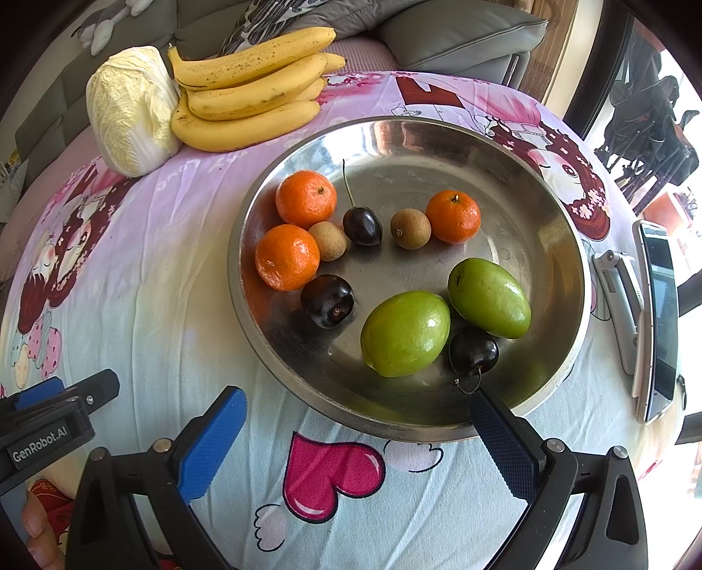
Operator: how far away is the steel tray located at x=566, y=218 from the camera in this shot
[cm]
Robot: 14.6 cm
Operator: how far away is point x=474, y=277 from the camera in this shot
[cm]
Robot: 13.2 cm
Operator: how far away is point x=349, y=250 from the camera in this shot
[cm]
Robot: 17.6 cm
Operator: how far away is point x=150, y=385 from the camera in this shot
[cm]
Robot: 14.0 cm
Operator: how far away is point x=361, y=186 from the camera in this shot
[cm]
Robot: 19.7 cm
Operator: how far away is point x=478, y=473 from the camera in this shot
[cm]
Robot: 11.5 cm
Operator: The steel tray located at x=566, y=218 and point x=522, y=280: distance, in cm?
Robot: 6.3 cm
